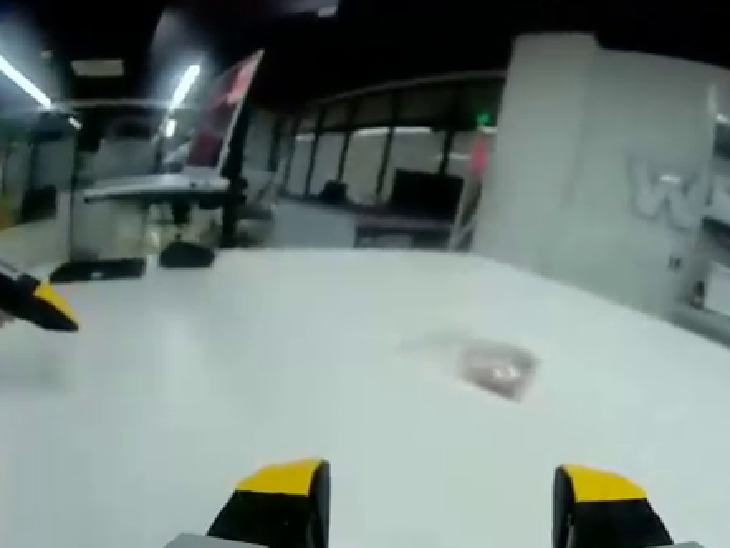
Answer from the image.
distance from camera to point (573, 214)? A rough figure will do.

2.27 metres

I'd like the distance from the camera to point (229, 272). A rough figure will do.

0.53 metres

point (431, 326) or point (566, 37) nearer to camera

point (431, 326)

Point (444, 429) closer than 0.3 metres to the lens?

yes

